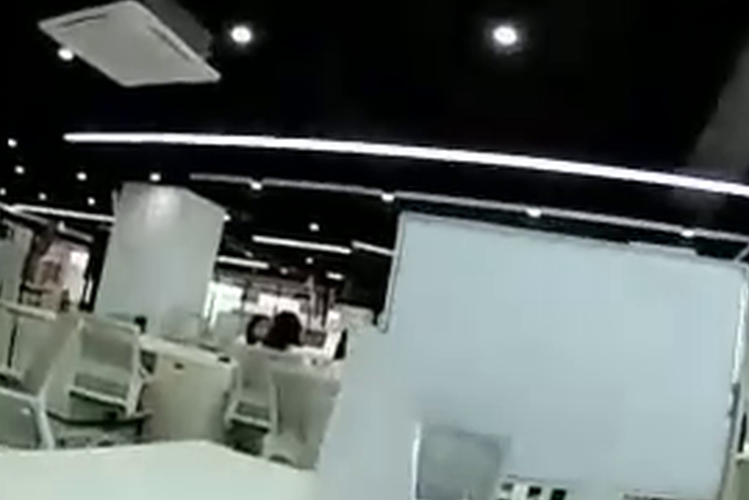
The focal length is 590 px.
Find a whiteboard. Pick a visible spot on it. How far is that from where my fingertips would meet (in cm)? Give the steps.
Where the fingertips would meet: at (457, 494), depth ≈ 12.8 cm
Whiteboard: at (583, 351), depth ≈ 133.8 cm
Forward = object depth - fingertip depth = 133.8 - 12.8 = 121.0 cm
Right of the fingertips ≈ 40.6 cm
Down from the fingertips ≈ 17.2 cm
Total distance = sqrt(forward^2 + right^2 + down^2) = sqrt(121.0^2 + 40.6^2 + 17.2^2) = 128.8 cm
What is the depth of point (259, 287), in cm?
493.0
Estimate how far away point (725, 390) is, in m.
1.281
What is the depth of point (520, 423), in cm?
131.9
